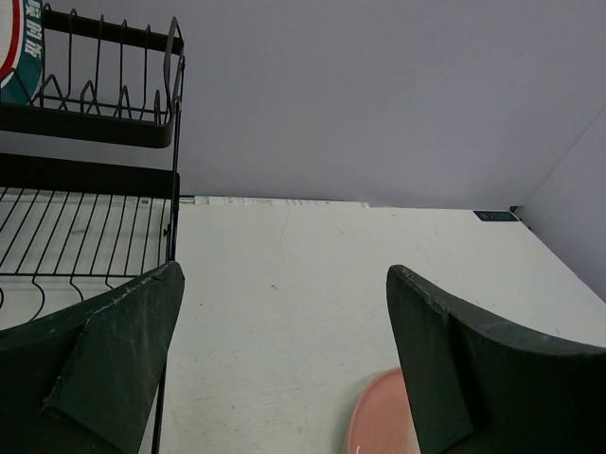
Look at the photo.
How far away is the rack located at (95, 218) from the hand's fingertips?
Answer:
Straight-line range from the fingertips to the rack located at (95, 218): 44.2 cm.
